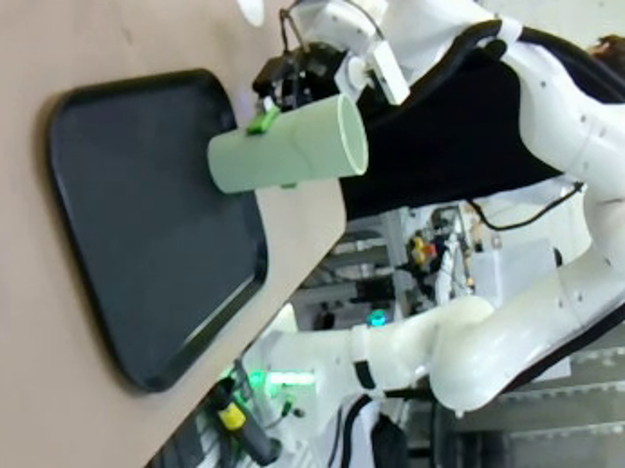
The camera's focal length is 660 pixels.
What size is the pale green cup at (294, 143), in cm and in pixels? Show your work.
Physical size ≈ 17.1 cm
Edge pixels: (208, 158), (363, 132)
Apparent size = sqrt((363 - 208)^2 + (158 - 132)^2) = 157 px
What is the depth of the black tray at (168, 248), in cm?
61.8
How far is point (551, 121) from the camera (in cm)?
76.1
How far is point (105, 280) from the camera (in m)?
0.516
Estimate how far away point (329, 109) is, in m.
0.638
